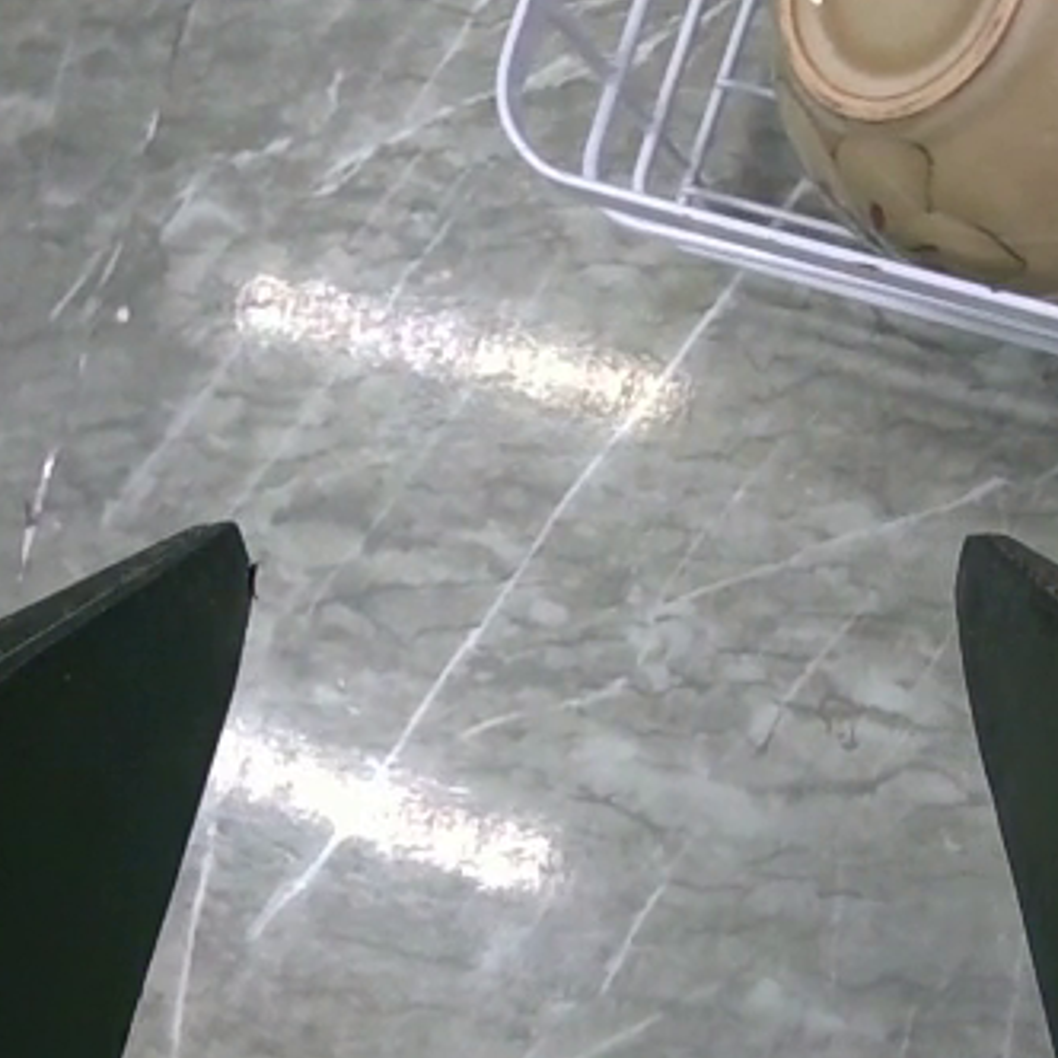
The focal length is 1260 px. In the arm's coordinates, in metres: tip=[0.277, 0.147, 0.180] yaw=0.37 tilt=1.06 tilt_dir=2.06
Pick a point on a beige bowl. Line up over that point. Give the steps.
Beige bowl: at (1056, 4)
Spot straight below the gripper: (767, 590)
Error right in the picture ≈ 0.062 m
Error up in the picture ≈ 0.091 m
Picture right, in the arm's axes = (cos(yaw), sin(yaw)) = (cos(0.37), sin(0.37)) = (0.932, 0.362)
Picture up, in the arm's axes = (-sin(yaw), cos(yaw)) = (-0.362, 0.932)
Move = error right · picture right + error up · picture up = 0.062 · (0.932, 0.362) + 0.091 · (-0.362, 0.932) = (0.025, 0.107) m
New position = tip + move = (0.277, 0.147) + (0.025, 0.107) = (0.302, 0.254) m
Length of the move = √(0.025² + 0.107²) = 0.110 m
Lined up before the move (within 0.02 m)? 0.110 ≥ 0.02, so no
